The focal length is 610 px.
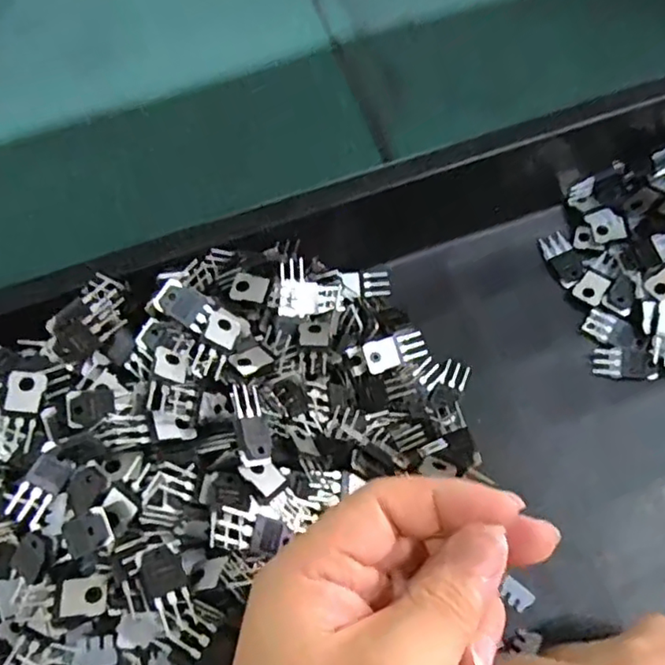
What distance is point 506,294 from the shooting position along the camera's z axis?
1.167ft

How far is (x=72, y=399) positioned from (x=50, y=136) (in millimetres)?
261

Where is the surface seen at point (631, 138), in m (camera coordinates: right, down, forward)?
(0.177, -0.115, 0.357)

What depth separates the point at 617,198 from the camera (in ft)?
1.184

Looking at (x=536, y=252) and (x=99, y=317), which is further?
(x=536, y=252)

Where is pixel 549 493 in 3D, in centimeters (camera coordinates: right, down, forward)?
(11.3, 8.4, 31.5)

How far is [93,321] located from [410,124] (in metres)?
0.243

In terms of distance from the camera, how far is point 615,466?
0.315 metres

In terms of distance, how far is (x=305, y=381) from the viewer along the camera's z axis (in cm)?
28.4

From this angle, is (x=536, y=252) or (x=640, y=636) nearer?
(x=640, y=636)

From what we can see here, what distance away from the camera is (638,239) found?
340 mm

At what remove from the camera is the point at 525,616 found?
0.284 meters

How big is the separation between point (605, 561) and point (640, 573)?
0.052 ft

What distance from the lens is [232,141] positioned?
1.402 ft

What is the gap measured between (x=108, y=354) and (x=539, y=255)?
24.7 centimetres

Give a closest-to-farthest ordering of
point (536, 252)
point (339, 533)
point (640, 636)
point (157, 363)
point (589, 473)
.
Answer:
point (339, 533) → point (640, 636) → point (157, 363) → point (589, 473) → point (536, 252)

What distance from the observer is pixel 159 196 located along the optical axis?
0.407 meters

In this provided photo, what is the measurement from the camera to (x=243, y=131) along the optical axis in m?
0.430

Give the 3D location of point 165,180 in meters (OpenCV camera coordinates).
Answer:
(-0.114, -0.104, 0.414)

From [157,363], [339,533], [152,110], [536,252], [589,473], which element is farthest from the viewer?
[152,110]

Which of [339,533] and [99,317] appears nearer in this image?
[339,533]

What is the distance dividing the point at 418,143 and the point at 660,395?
211 mm

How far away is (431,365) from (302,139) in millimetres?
193
